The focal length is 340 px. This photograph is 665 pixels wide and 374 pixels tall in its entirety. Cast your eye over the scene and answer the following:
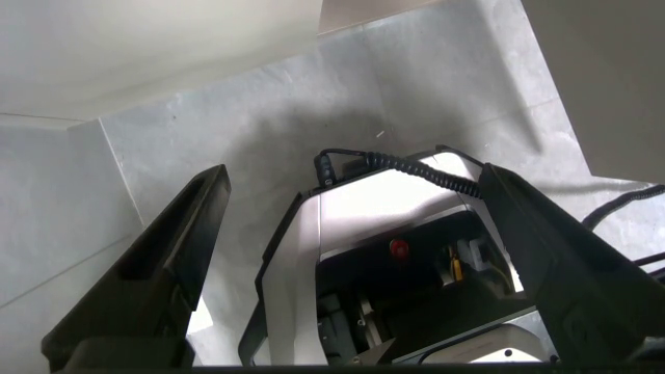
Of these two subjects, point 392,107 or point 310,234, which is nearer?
point 310,234

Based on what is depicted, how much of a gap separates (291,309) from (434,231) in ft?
0.78

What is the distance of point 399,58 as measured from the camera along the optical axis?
24.85 inches

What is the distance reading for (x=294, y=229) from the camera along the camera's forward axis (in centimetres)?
48.1

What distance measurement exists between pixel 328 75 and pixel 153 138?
332 millimetres

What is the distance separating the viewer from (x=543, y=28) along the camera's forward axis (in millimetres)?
582

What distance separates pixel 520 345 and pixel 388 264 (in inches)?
8.37

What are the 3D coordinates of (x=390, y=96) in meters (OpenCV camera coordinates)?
(0.109, -0.179, 0.639)

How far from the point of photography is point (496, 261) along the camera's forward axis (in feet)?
1.68

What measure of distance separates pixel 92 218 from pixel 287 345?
34.4cm

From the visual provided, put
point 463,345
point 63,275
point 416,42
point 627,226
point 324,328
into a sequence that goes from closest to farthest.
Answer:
point 463,345 < point 63,275 < point 324,328 < point 416,42 < point 627,226

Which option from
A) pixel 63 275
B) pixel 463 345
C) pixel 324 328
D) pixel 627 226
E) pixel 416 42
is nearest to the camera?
pixel 463 345

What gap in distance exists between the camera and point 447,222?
1.650 ft

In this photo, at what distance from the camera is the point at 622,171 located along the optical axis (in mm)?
562

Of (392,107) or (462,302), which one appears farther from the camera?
(392,107)

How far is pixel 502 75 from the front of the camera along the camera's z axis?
2.170ft

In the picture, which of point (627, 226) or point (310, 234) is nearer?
point (310, 234)

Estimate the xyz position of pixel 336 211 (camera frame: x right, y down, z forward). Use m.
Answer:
(0.006, 0.028, 0.479)

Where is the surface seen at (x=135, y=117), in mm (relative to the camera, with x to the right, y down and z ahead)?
(-341, -127, 587)

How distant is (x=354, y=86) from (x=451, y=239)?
321 mm

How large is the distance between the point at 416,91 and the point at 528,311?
1.434ft

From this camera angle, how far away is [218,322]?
0.69m

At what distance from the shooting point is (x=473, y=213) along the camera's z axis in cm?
50.3
